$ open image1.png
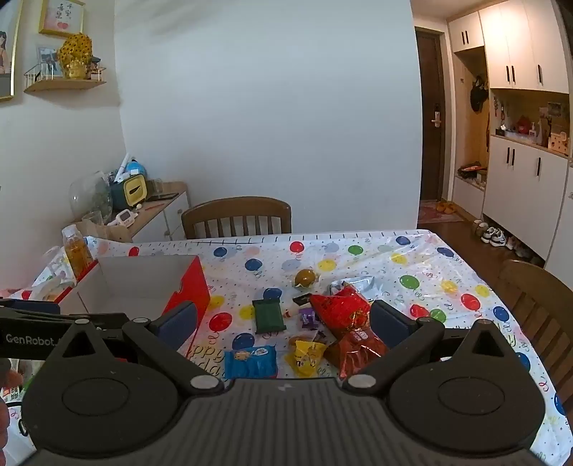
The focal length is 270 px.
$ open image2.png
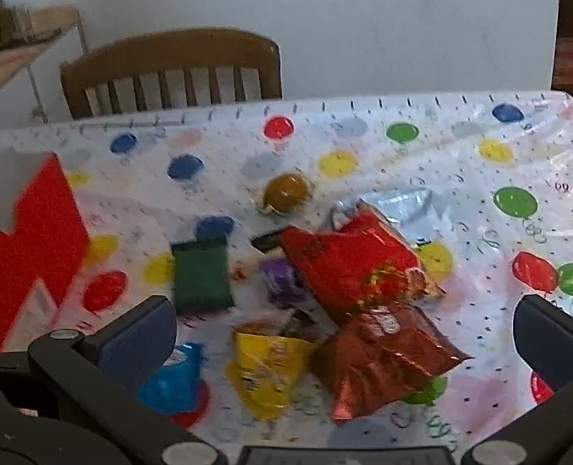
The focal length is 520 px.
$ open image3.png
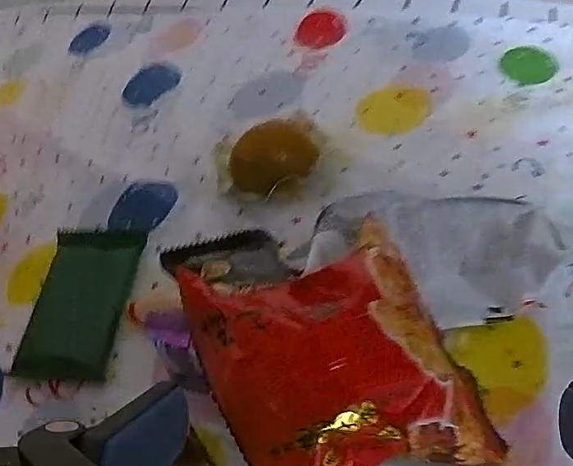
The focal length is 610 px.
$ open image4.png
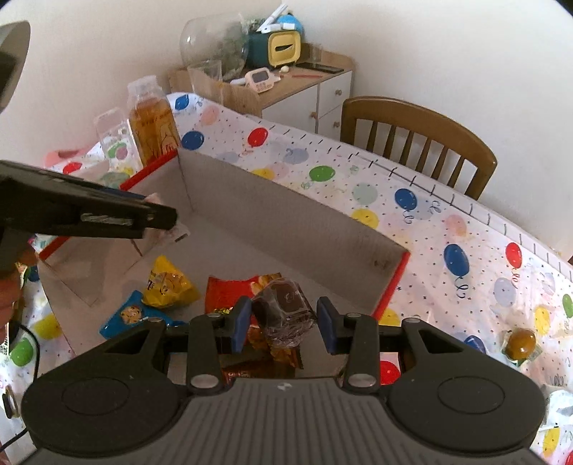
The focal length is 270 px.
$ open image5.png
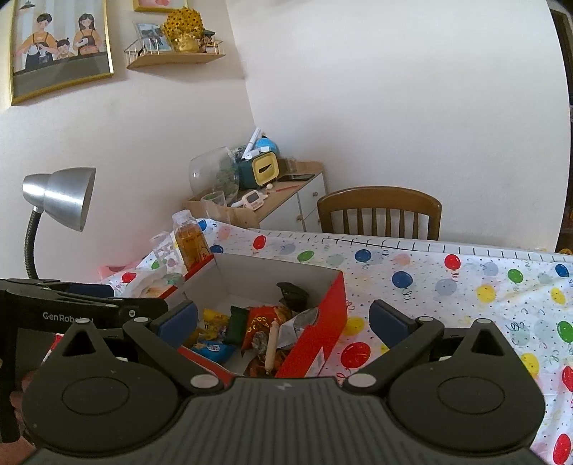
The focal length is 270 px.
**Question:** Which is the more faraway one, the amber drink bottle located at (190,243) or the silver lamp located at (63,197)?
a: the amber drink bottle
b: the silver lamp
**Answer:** a

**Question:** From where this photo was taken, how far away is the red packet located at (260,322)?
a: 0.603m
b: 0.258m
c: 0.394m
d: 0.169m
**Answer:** c

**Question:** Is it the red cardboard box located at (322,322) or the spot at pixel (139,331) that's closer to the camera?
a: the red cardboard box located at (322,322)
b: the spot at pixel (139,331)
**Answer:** b

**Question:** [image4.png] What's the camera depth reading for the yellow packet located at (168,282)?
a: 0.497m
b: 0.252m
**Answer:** b

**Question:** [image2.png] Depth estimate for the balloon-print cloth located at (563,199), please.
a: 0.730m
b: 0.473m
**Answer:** b

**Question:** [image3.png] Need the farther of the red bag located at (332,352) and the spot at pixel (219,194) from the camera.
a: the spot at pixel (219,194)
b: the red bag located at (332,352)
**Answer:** a

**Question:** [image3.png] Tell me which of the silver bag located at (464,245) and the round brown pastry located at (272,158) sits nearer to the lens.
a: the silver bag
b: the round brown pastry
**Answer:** a

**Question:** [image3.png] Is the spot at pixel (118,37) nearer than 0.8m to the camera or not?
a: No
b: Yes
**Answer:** b

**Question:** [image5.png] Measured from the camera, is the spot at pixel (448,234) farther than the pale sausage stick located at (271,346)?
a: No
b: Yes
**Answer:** b

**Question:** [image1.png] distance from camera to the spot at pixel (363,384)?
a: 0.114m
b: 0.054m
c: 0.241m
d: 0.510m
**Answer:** b

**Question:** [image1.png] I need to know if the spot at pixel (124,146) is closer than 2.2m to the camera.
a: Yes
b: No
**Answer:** a

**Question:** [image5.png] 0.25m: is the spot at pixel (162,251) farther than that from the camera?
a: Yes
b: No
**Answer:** a

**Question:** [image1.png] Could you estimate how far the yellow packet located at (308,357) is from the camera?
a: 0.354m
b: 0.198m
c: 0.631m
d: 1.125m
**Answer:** a

